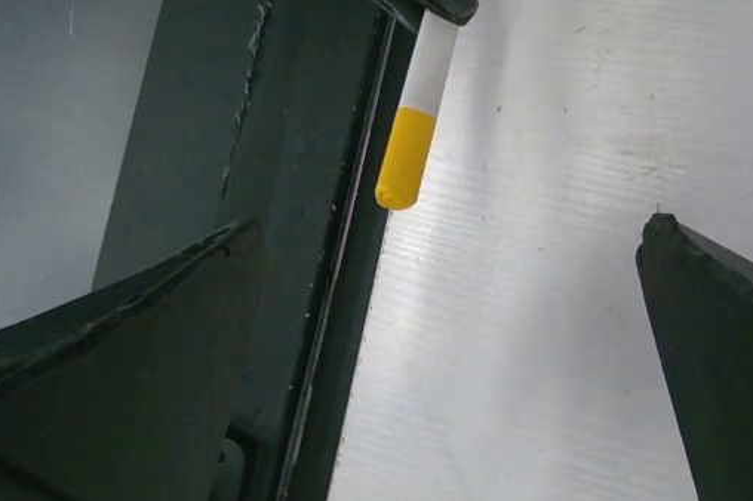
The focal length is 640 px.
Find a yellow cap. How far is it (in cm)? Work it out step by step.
Location: (409, 144)
Opposite edges: (392, 210), (418, 109)
Size in pixels = sqrt((418 - 392)^2 + (210 - 109)^2) = 104 px
Actual size: about 3.3 cm
Depth = focal length * actual size / size in pixels = 640 * 3.3 / 104 = 20.3 cm
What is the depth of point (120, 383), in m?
0.085
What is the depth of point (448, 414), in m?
0.279
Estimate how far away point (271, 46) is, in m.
0.322
